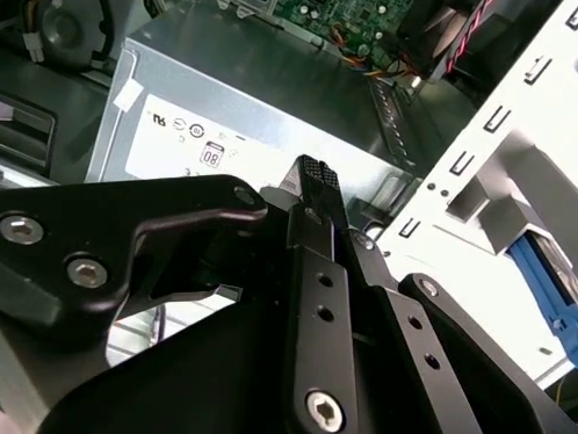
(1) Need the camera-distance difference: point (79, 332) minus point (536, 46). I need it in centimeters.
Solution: -9.6cm
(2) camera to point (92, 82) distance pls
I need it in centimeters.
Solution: 34.4cm
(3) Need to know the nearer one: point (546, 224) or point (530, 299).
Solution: point (546, 224)
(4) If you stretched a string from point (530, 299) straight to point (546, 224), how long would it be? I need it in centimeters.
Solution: 17.9cm
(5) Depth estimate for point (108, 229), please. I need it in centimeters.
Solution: 8.2cm
